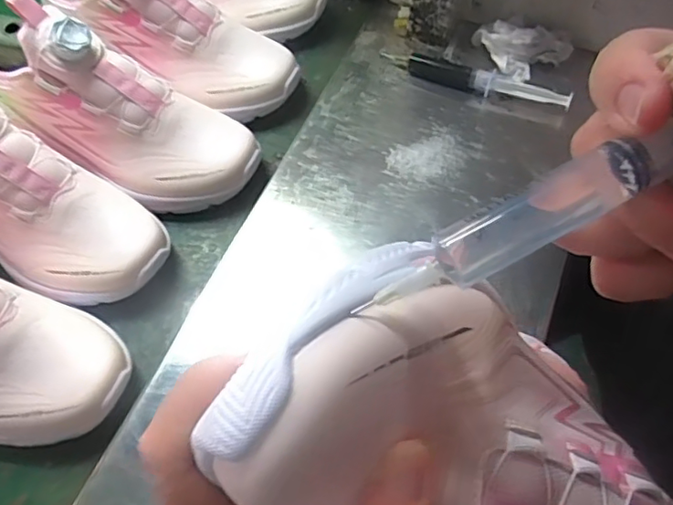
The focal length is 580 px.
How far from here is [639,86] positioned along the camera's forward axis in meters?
0.141

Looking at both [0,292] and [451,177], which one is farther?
[451,177]

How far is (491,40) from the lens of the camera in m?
0.507

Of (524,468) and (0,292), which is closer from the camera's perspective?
(524,468)

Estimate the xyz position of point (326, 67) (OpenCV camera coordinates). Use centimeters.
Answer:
(-1.0, -18.4, 57.0)

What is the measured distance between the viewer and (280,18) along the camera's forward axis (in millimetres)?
559

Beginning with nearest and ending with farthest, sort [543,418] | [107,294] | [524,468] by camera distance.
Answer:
[524,468], [543,418], [107,294]

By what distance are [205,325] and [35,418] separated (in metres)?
0.119

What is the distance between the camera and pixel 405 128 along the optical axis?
0.493m

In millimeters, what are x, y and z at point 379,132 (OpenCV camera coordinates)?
(37, -102, 490)

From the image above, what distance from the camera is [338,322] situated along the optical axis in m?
0.153

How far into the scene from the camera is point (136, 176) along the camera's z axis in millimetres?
473

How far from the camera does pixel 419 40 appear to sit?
540mm

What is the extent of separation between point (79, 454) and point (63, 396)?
4.9 centimetres

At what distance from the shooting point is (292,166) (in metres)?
0.476

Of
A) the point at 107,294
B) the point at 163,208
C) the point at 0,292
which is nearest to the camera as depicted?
the point at 0,292

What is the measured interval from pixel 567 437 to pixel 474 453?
4.9cm

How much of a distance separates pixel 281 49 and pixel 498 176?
0.745 ft

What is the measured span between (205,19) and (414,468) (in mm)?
450

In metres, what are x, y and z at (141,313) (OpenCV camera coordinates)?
(-0.149, 0.047, 0.446)

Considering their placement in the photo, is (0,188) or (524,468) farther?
(0,188)

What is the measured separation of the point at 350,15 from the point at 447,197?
26.7 centimetres

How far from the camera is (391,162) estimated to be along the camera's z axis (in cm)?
47.3
